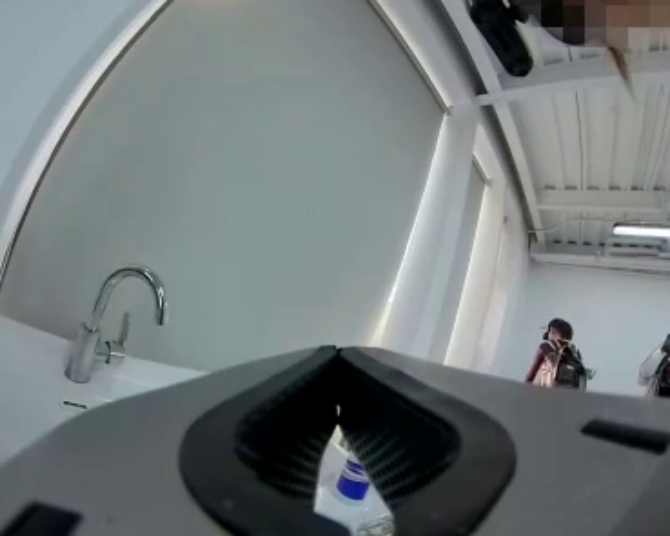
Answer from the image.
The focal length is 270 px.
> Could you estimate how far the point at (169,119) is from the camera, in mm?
602 mm.
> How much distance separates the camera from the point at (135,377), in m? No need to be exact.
0.50 m.
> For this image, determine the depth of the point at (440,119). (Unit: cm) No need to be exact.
163 cm.
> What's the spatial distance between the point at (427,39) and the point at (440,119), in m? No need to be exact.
0.56 m.
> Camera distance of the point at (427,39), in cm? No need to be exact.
118 cm.
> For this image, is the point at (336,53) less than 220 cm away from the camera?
Yes.
